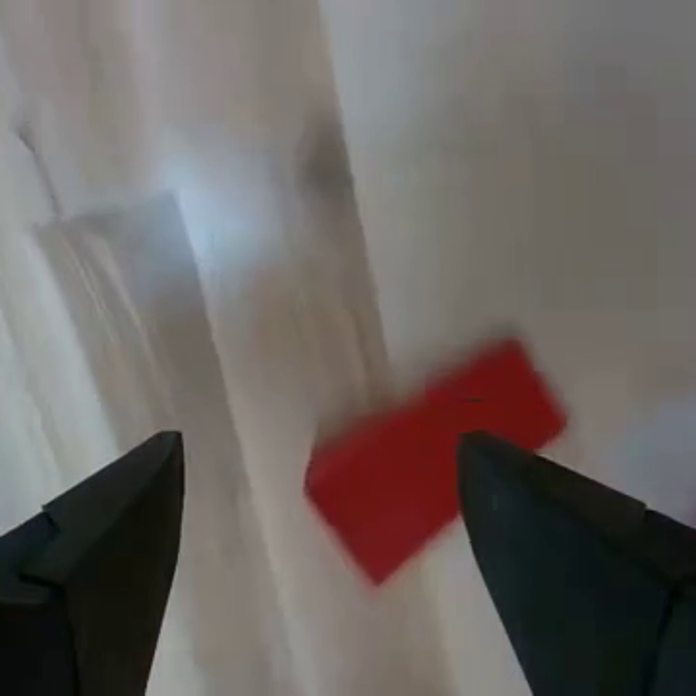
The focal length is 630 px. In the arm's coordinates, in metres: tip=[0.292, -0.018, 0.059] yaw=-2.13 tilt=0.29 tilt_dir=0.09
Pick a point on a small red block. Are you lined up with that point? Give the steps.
Small red block: at (434, 459)
Where the gripper would land: (338, 402)
Gap right in the image ≈ 0.024 m
Gap up in the image ≈ -0.012 m
Image right, in the arm's axes = (cos(yaw), sin(yaw)) = (cos(-2.13), sin(-2.13)) = (-0.531, -0.848)
Image up, in the arm's axes = (-sin(yaw), cos(yaw)) = (0.848, -0.531)
Move = gap right * image right + gap up * image up = 0.024 * (-0.531, -0.848) + (-0.012) * (0.848, -0.531) = (-0.023, -0.014) m
Goal = tip + move = (0.292, -0.018) + (-0.023, -0.014) = (0.269, -0.032) m
Length of the move = sqrt((-0.023)^2 + (-0.014)^2) = 0.027 m
Lined up (within 0.02 m)? 0.027 >= 0.02, so no
